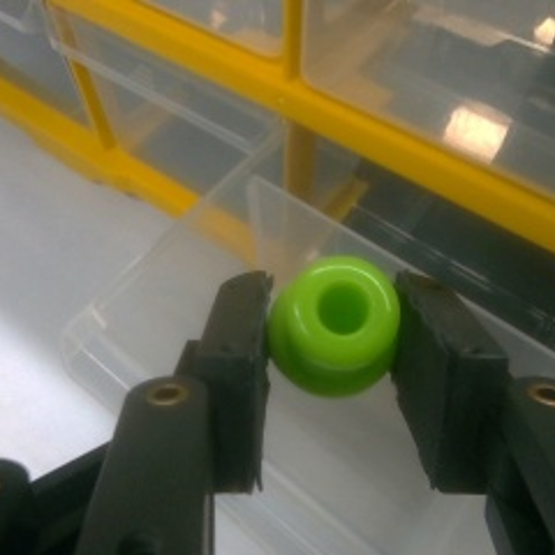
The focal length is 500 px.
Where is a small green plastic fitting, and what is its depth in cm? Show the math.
Location: (331, 329)
Opposite edges: (334, 257), (334, 396)
Apparent size = 396 - 257 = 139 px
Physical size: about 2.5 cm
Distance from the camera = focal length * physical size / apparent size = 500 * 2.5 / 139 = 9.0 cm
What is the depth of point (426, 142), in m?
0.138
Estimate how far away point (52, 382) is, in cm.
22.6
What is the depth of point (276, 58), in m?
0.156
